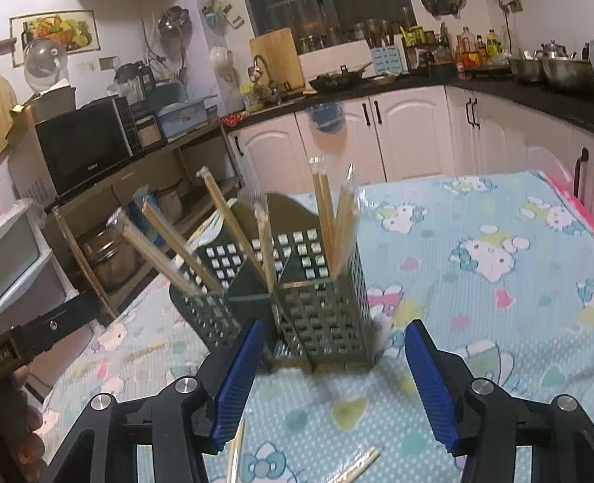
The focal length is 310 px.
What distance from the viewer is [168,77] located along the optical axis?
170.3cm

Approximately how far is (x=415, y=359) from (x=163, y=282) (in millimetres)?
547

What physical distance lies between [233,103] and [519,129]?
1.861 meters

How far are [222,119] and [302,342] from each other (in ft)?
5.512

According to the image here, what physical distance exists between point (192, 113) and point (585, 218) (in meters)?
1.691

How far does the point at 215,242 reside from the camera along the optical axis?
323 mm

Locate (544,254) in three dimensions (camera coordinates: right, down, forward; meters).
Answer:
(0.313, 0.014, 0.296)

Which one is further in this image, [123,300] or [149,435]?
[123,300]

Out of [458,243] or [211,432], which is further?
[458,243]

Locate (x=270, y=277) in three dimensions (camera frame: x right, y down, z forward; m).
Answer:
(-0.020, 0.027, 0.230)

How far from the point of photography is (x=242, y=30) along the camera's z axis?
6.038 feet

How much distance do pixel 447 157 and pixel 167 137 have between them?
1453 millimetres

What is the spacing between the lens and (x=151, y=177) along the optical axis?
1.604 meters

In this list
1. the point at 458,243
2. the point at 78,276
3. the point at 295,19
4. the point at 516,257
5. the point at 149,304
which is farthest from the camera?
the point at 295,19

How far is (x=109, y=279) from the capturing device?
90.8 cm

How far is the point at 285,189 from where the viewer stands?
1.828 m

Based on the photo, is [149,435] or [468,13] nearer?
[149,435]

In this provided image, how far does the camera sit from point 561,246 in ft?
0.967

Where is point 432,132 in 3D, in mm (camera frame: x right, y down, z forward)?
(704, -588, 1440)

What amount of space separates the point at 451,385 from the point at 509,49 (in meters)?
1.930

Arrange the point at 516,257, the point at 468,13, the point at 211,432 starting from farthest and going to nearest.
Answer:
the point at 468,13
the point at 516,257
the point at 211,432

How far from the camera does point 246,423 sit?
0.248 meters

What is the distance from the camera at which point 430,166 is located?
1.549 metres
